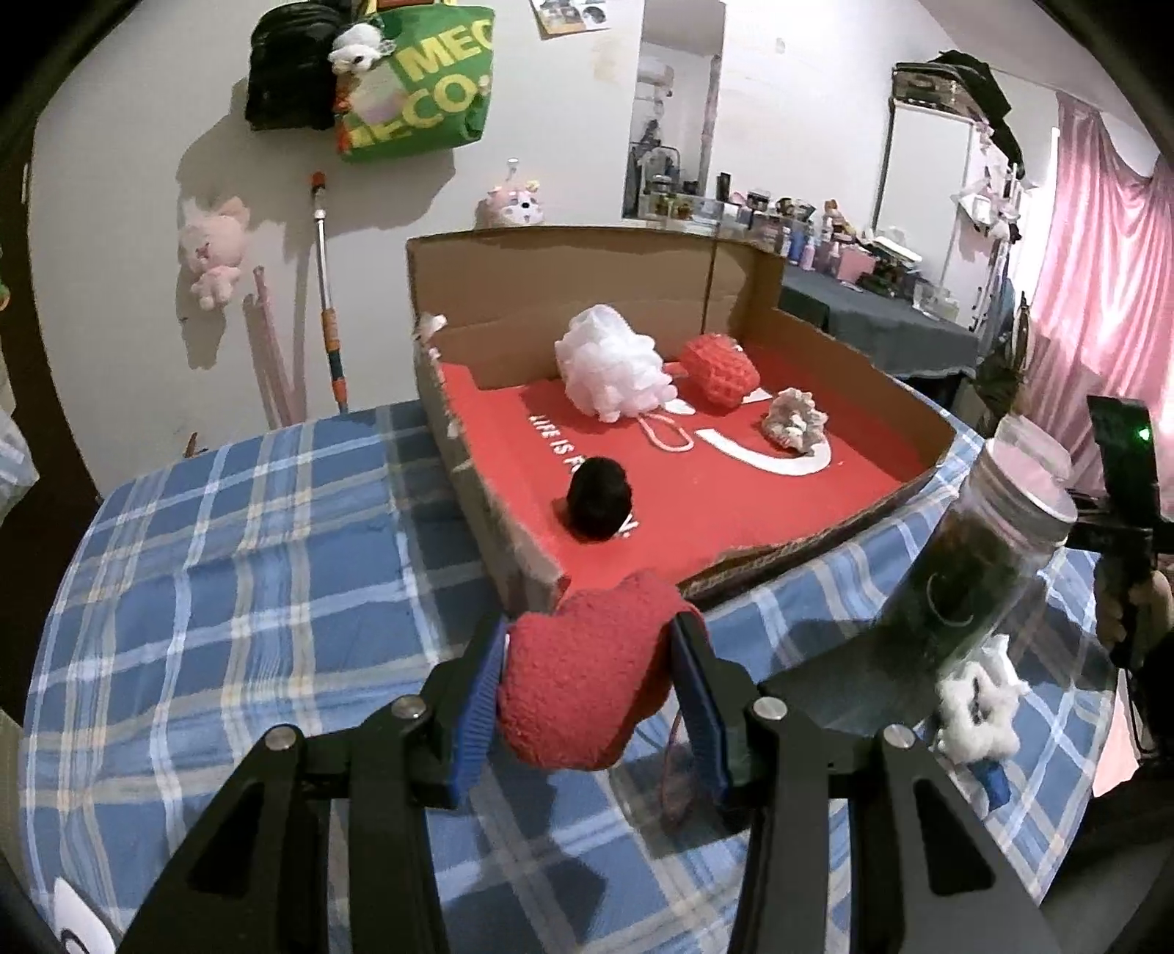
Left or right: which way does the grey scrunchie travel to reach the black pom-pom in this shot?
Left

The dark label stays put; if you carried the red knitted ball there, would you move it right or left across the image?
Right

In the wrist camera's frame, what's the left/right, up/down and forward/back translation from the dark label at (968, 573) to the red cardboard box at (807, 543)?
Left by 48 millimeters, then up by 10 millimeters, then forward by 70 millimeters

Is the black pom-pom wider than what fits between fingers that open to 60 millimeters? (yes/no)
No

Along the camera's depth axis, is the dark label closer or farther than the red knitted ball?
Closer

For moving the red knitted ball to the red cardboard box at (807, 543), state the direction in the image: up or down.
Down

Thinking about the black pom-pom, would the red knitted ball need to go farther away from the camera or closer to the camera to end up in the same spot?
Closer

